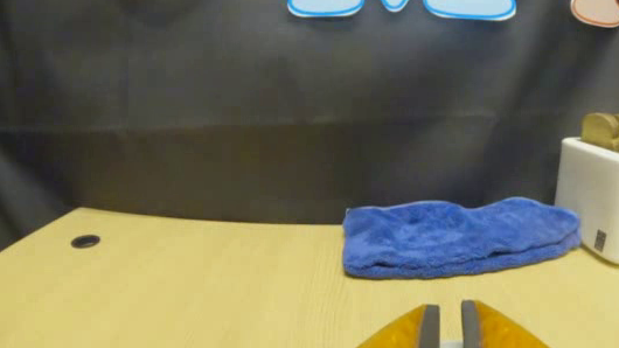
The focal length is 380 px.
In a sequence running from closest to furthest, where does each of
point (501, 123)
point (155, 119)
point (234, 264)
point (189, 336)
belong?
point (189, 336) → point (234, 264) → point (501, 123) → point (155, 119)

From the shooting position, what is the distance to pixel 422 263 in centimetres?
46.8

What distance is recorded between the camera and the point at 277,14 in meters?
0.59

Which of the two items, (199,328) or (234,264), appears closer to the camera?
(199,328)

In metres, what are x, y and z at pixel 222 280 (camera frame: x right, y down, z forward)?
(-0.128, 0.162, 0.488)

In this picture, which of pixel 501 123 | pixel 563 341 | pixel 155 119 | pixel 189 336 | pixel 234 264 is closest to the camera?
pixel 563 341

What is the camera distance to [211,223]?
2.262 feet

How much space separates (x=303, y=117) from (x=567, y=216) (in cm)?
47.9

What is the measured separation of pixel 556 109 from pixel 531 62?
0.12 m

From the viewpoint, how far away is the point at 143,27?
607mm

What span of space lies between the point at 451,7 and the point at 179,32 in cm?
48.8

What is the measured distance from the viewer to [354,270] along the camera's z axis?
48.1 cm

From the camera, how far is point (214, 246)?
59.2 centimetres

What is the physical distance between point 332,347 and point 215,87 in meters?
0.49

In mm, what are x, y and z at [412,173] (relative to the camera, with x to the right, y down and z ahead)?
(179, -1, 631)

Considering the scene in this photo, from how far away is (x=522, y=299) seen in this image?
37.3 cm

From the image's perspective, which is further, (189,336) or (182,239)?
(182,239)

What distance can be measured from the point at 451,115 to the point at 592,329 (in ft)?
1.48

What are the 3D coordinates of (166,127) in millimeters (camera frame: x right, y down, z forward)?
(-270, -87, 651)

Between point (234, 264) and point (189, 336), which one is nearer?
point (189, 336)

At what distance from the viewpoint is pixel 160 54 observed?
61.8 cm

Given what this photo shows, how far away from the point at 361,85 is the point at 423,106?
0.373ft

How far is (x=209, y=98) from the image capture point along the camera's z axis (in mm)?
630
